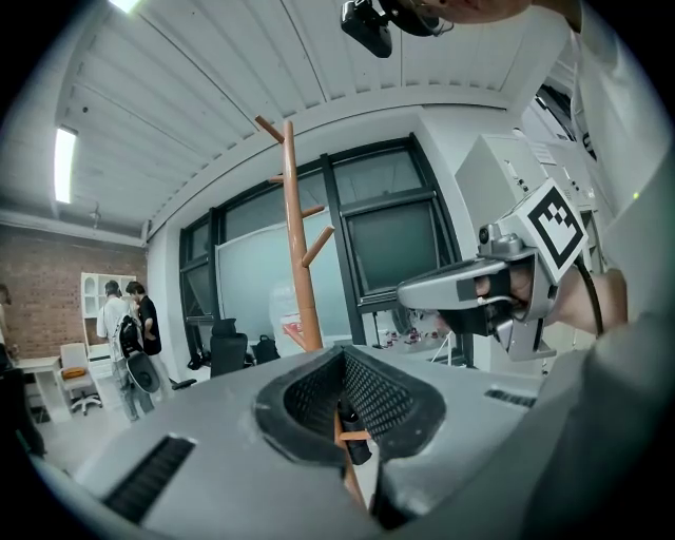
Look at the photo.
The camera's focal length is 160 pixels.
Question: Tell me which of the spot at pixel 290,313 and the spot at pixel 349,237 is more distant from the lens.
Answer: spot at pixel 349,237

Question: Estimate the camera's range to the spot at pixel 449,177. In m, please. Leave out the unit.
Answer: 0.94

Question: Give me the direct distance from the spot at pixel 253,218 to the spot at pixel 349,237. In m, please. Leave out the unit.
Answer: 1.29

Question: depth from camera for the spot at pixel 212,193
In m, please. Leave out the unit.
Answer: 1.60

Question: Please tell me the depth of the spot at pixel 370,255 as seen from the camera. In m, please. Leave out the unit.
Answer: 1.46

Question: depth of the spot at pixel 253,218
In m, please. Leave out the unit.
Answer: 1.80

Question: How much distance separates the camera from the spot at pixel 231,189? In m, please. Leave out the unit.
Answer: 1.64

